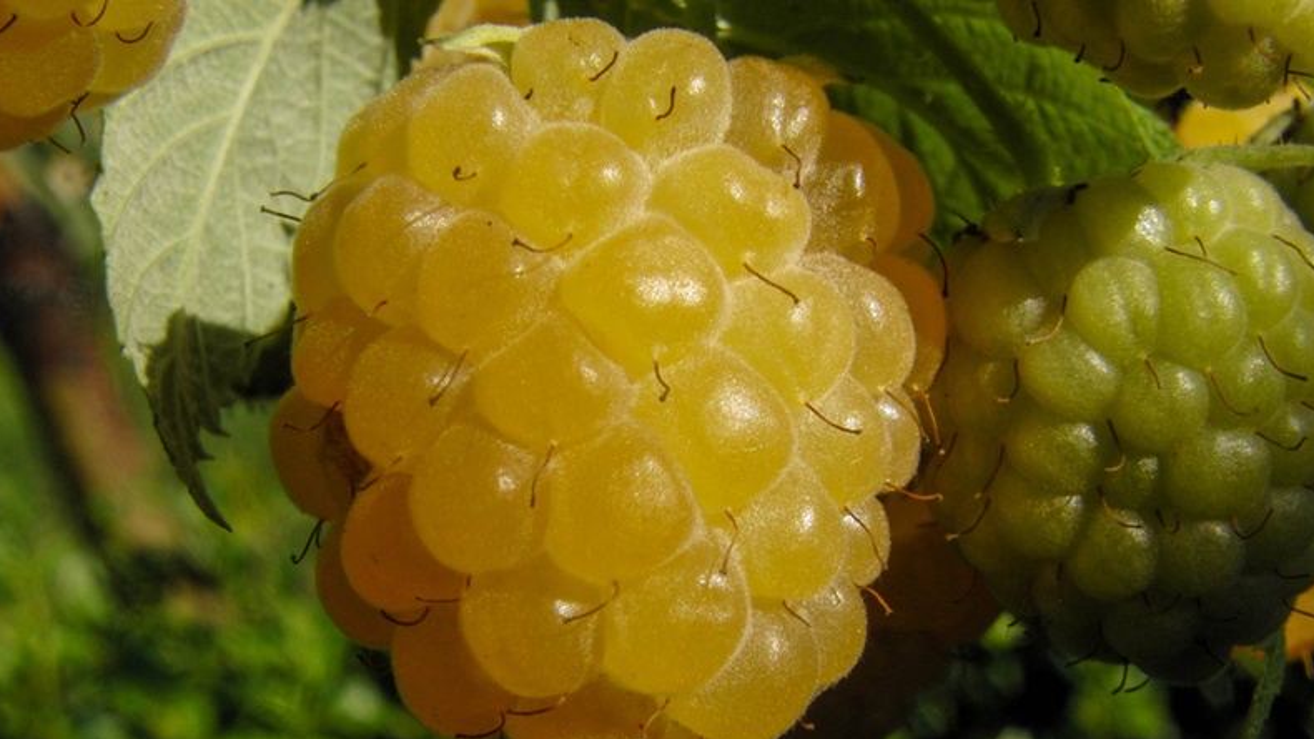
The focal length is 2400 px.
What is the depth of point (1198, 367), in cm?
7.8
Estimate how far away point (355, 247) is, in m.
0.071
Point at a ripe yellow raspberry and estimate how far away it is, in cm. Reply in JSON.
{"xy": [612, 393], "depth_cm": 6.9}
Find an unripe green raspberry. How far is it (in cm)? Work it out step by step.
Location: (1145, 413)
Endpoints: (1140, 663), (1155, 163)
Apparent size = sqrt((1155 - 1140)**2 + (663 - 163)**2) = 500 px
Actual size ~ 1.6 cm
Distance from the camera = focal length * actual size / apparent size = 2400 * 1.6 / 500 = 7.7 cm
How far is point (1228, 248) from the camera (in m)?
0.079
